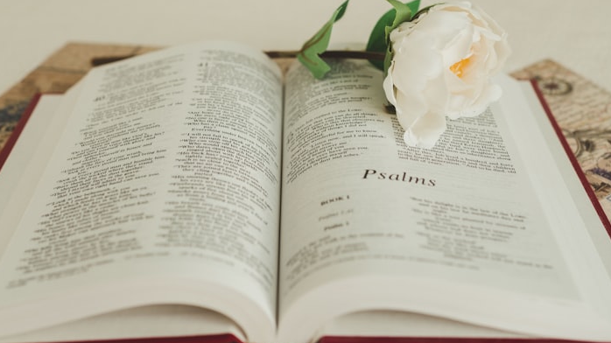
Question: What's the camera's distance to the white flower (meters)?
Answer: 0.339 metres

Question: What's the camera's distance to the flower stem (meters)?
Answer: 0.410 metres

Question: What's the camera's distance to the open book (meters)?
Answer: 0.333 metres

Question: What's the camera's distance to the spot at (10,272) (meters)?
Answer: 0.304 metres

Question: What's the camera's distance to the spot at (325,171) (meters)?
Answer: 0.342 metres

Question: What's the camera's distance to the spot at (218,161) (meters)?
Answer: 0.341 metres

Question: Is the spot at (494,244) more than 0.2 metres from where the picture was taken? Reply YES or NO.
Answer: YES

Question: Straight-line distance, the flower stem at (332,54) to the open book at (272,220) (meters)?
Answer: 0.115 metres

